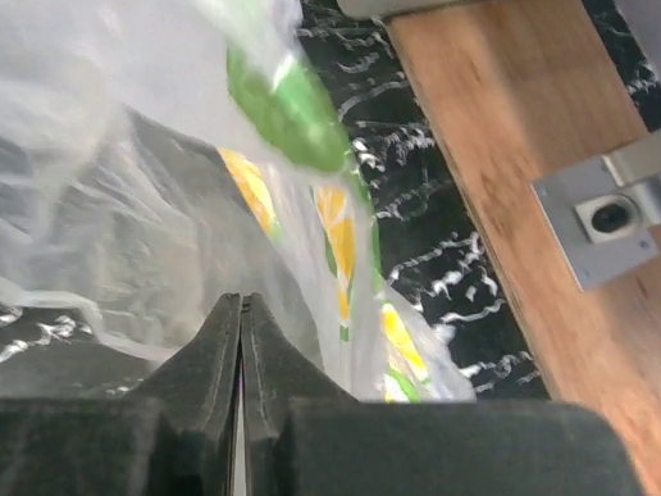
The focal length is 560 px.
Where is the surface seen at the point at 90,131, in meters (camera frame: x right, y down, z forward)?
(-0.160, -0.078, 0.350)

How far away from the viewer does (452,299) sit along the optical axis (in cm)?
45.5

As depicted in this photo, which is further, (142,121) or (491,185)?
(491,185)

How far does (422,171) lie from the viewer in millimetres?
472

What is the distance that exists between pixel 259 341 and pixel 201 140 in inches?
11.70

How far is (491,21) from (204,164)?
1.020ft

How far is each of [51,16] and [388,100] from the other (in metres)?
0.270

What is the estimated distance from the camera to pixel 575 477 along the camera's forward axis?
3.4 cm

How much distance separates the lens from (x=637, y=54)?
1.996 feet

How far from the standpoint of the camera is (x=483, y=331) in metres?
0.460

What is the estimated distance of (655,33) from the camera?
1.997ft

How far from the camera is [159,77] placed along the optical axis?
14.39 inches

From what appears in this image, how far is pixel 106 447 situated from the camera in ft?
0.101

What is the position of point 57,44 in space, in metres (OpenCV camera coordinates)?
(-0.185, -0.139, 0.351)

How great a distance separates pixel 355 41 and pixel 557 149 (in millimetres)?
202

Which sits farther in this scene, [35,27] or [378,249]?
[378,249]

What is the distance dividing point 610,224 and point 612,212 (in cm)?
1.0

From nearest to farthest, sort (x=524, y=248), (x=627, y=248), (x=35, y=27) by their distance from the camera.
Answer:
(x=35, y=27) → (x=524, y=248) → (x=627, y=248)

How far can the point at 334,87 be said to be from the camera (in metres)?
0.457

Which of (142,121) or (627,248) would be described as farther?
(627,248)

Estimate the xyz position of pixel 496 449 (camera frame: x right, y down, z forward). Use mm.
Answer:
(9, 12, 34)

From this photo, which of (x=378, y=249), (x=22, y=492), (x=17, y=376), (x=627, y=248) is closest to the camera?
(x=22, y=492)

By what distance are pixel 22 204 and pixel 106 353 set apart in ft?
0.358
